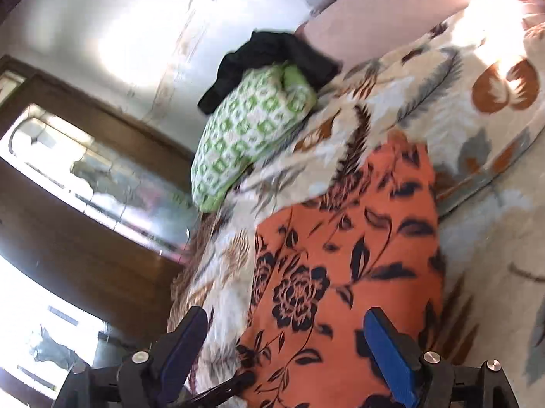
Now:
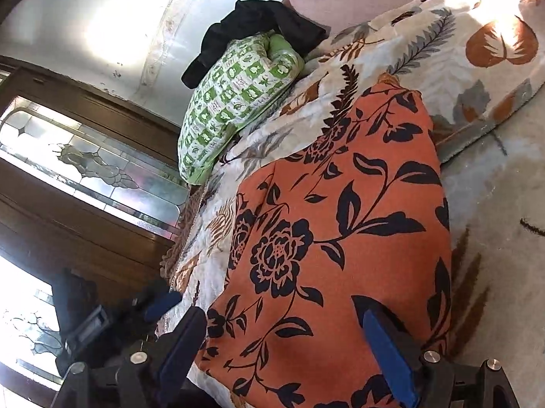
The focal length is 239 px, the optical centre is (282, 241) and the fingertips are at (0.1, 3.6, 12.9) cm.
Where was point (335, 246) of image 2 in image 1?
[346, 289]
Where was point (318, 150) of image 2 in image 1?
[333, 200]
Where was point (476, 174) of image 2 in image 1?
[472, 225]
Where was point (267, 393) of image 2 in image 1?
out of view
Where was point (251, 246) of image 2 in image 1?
[273, 286]
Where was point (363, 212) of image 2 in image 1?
[370, 262]
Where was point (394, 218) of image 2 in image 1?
[394, 267]
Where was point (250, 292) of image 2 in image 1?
[273, 327]
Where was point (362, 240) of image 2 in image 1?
[368, 285]
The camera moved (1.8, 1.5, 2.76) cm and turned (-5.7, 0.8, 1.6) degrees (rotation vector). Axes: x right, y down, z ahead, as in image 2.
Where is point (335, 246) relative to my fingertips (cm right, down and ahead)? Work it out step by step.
In image 1: (346, 289)
Lens distortion: too large to triangulate
Depth by eye ≈ 14.8 cm
Right of the camera = (x − centre x) × depth / focal length = (335 − 282) × 14.8 / 239 = 3.3 cm
Down from the camera = (y − centre y) × depth / focal length = (246 − 241) × 14.8 / 239 = 0.3 cm
Offset = (right, down, depth) − fingertips = (3.3, 0.3, 14.8) − (0.1, 3.6, 12.9) = (3.2, -3.3, 1.9) cm
Between the fingers? no
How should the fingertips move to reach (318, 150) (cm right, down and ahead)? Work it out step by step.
In image 1: (333, 200)
Lens distortion: too large to triangulate
Depth by eye ≈ 22.2 cm
Right of the camera ≈ 3.6 cm
Down from the camera ≈ -9.1 cm
Offset = (right, down, depth) − fingertips = (3.6, -9.1, 22.2) − (0.1, 3.6, 12.9) = (3.5, -12.7, 9.3) cm
Between the fingers? no
